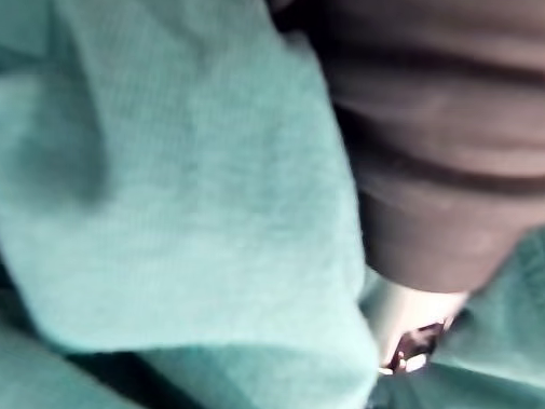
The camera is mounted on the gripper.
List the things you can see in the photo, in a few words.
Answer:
Teal cloth, dark ridged object, pale shiny tip
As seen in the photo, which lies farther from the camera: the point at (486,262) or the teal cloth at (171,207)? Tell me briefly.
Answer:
The point at (486,262) sits farther back.
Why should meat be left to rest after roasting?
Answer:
Resting helps the meat keep its juices when it is sliced.
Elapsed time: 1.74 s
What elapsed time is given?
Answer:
1.74 s
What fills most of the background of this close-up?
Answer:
Crumpled fabric
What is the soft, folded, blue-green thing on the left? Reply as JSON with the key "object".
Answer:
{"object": "cloth"}
